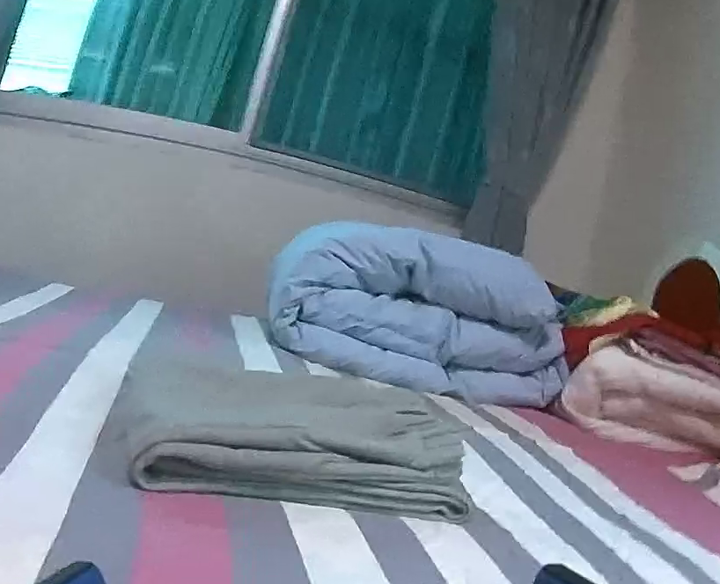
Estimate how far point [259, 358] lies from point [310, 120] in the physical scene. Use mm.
1055 mm
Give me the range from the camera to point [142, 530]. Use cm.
36.4 cm
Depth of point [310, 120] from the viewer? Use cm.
185.0 cm
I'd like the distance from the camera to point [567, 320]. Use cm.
121.9 cm
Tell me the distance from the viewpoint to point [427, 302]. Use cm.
112.7 cm
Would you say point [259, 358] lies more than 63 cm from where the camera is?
Yes
